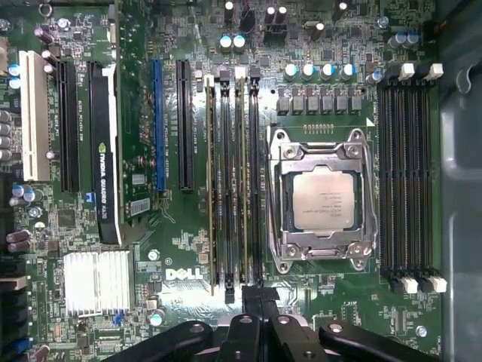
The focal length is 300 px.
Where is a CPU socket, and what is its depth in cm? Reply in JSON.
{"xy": [321, 218], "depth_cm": 21.0}
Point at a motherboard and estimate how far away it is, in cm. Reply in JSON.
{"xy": [199, 150], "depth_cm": 21.3}
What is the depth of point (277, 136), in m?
0.216
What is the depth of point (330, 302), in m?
0.218
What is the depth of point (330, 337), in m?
0.103
